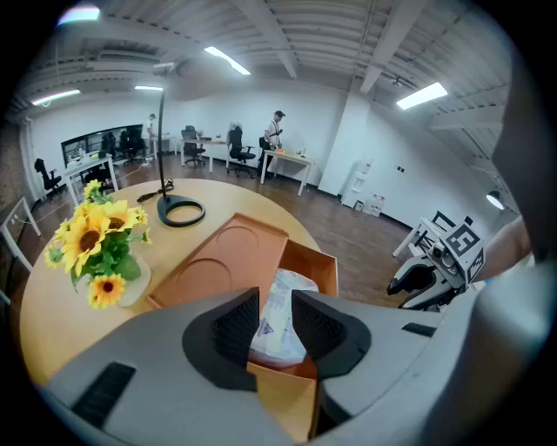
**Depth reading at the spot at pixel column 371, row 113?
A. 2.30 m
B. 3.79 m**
A. 2.30 m

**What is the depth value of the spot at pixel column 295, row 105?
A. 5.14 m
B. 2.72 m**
B. 2.72 m

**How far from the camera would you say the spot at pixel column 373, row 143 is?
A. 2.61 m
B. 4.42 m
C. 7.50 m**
A. 2.61 m

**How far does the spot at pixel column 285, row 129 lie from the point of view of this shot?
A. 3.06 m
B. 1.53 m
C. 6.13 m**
A. 3.06 m

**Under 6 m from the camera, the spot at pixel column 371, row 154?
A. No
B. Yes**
B. Yes

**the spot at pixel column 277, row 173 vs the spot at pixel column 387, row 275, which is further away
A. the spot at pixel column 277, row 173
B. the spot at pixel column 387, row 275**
A. the spot at pixel column 277, row 173

